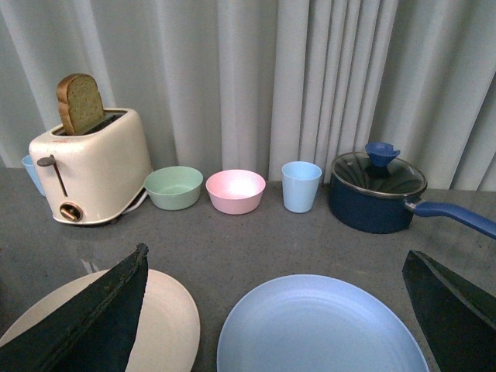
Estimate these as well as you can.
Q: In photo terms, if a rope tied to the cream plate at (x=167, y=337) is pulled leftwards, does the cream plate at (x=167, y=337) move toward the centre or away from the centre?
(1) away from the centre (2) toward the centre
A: (1)
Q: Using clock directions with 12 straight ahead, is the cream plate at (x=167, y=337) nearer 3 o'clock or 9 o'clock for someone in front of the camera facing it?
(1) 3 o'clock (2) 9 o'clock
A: (1)
